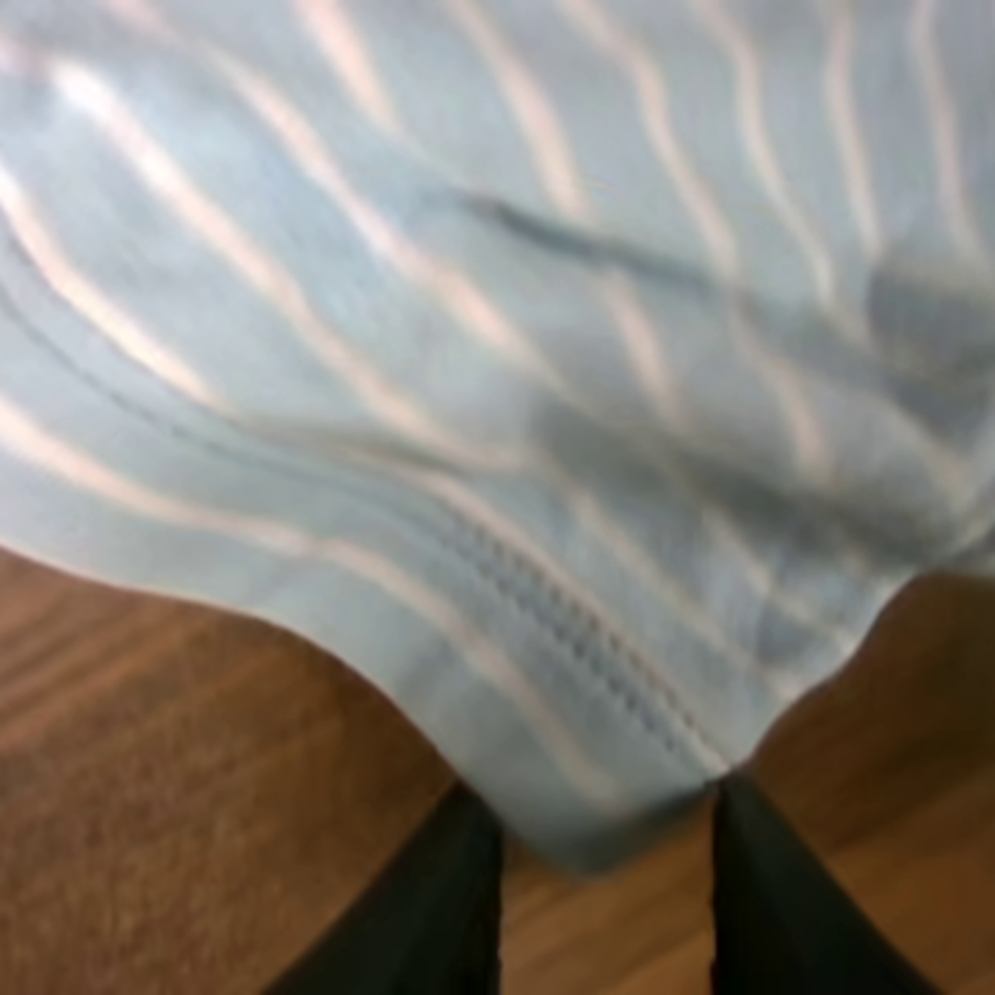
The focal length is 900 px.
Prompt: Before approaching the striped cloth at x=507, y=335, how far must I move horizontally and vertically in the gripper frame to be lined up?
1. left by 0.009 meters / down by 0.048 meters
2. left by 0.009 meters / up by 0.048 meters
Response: 2.

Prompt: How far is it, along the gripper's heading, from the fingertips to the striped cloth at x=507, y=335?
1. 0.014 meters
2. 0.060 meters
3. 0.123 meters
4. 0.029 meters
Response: 1.

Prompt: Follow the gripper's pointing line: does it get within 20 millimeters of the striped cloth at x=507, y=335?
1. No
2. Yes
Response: 1.

